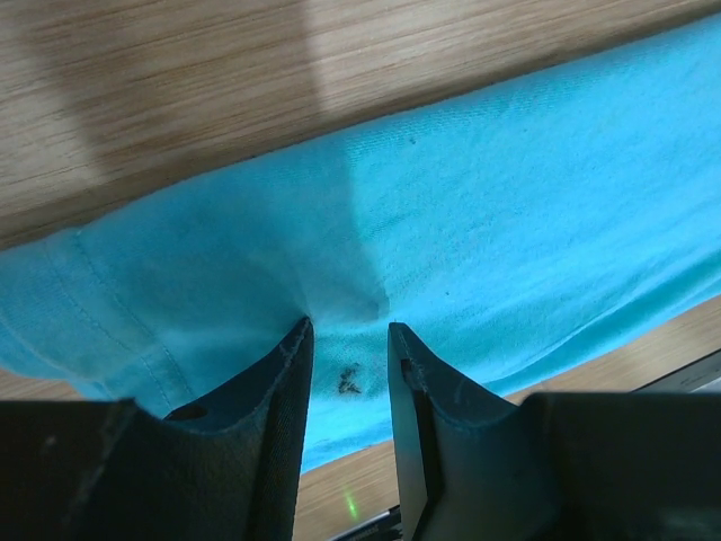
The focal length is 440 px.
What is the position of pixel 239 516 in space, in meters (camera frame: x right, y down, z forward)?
(-0.018, 0.035, 0.063)

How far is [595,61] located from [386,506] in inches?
14.85

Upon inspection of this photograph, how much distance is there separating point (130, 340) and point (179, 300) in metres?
0.019

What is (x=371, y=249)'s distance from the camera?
0.433 ft

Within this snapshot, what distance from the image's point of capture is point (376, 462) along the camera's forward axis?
285mm

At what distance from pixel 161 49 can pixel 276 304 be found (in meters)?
0.075

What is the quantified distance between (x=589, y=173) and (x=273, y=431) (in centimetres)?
12.6

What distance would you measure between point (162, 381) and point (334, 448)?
0.114 meters

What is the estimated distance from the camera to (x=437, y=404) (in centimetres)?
7.8

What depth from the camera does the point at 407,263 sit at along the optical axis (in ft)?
0.466

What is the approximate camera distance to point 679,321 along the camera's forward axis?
0.326 metres

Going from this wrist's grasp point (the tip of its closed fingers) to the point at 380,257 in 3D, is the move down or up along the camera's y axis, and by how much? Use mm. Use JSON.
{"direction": "up", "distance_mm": 23}

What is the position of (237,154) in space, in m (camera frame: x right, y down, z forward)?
(-0.028, -0.026, 0.098)

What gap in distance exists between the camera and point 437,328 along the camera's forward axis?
6.94 inches

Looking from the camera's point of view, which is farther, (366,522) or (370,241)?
(366,522)

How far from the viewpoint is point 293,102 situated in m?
0.094

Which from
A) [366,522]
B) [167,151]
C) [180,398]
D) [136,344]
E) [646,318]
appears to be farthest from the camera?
[366,522]

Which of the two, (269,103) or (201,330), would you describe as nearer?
(269,103)

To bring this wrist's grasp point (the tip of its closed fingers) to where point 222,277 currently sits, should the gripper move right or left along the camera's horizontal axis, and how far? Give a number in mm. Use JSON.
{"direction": "left", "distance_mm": 34}

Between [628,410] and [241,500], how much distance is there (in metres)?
0.050

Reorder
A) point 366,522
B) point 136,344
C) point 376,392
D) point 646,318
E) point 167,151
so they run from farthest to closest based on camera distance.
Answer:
1. point 366,522
2. point 646,318
3. point 376,392
4. point 136,344
5. point 167,151

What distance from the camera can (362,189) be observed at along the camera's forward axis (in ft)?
0.375

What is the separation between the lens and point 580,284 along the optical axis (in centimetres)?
19.2

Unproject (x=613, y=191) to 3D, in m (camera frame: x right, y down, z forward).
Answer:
(0.088, -0.029, 0.153)

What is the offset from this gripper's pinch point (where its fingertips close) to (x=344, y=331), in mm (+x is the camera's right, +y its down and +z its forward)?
(-3, 2, 6)

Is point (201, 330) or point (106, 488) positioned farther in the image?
point (201, 330)

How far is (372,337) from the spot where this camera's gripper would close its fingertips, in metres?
0.018
